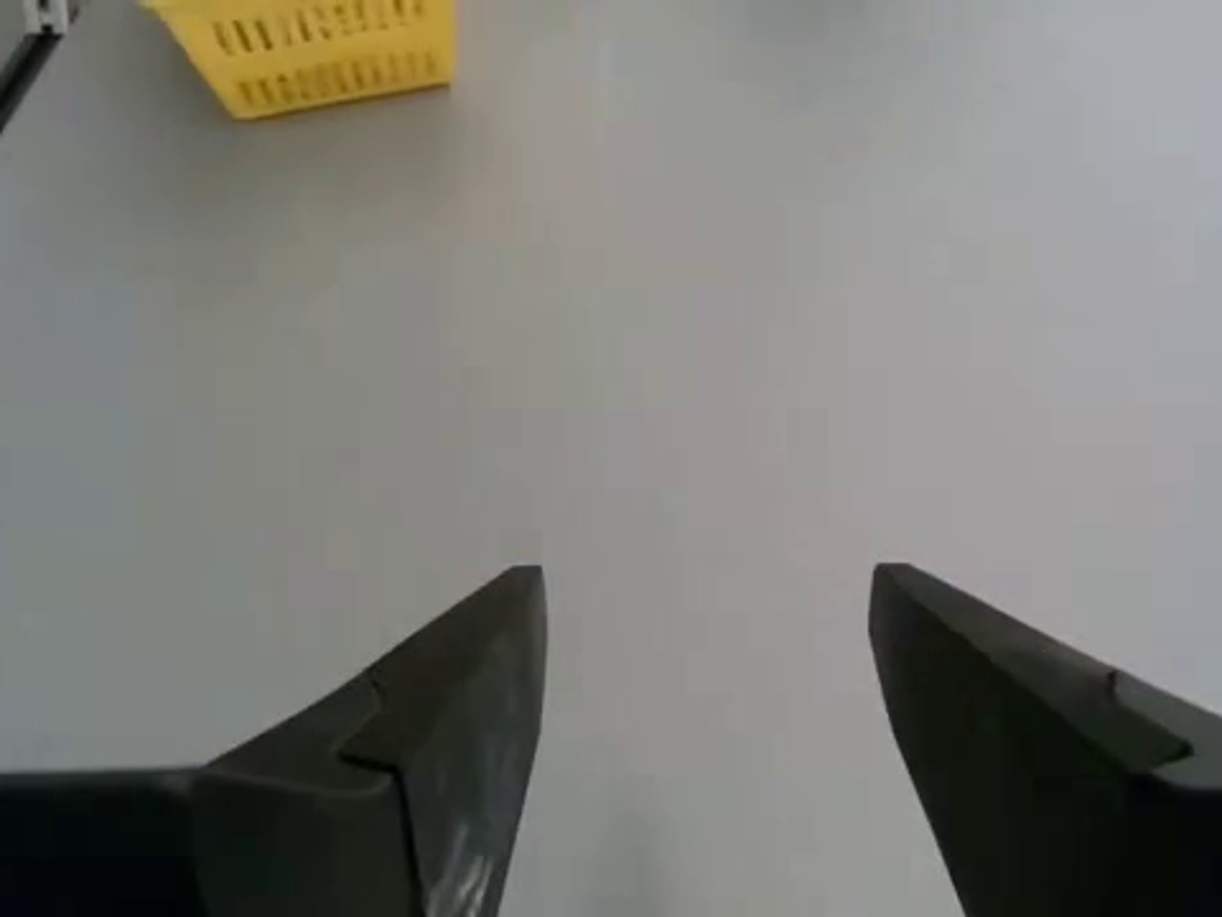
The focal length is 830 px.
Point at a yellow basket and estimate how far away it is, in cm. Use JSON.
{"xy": [309, 52], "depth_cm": 30.4}
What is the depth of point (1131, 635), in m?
0.21
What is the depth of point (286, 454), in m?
0.24
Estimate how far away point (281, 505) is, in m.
0.23
